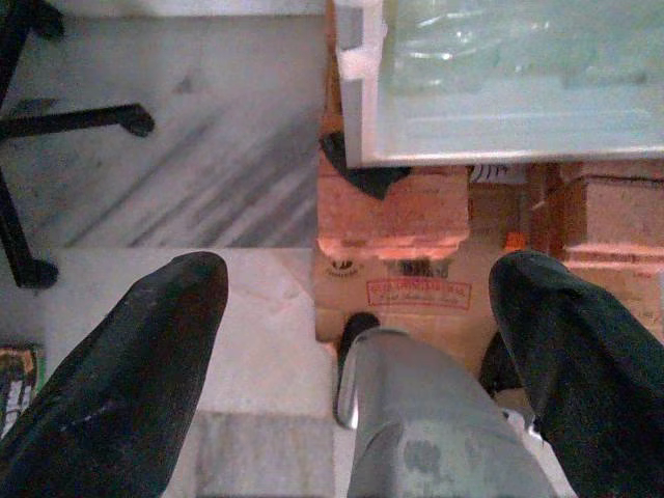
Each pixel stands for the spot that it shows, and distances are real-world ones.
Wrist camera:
distance between point (360, 109) and point (442, 229): 21.8 cm
point (472, 326) range from camera: 69.1 cm
farther object (point (231, 142) | point (442, 229)): point (231, 142)
camera range to point (593, 80): 49.0 cm
point (332, 283) distance from lens: 71.7 cm
measured depth of point (360, 109): 39.4 cm
point (199, 238) depth from viewpoint: 77.1 cm
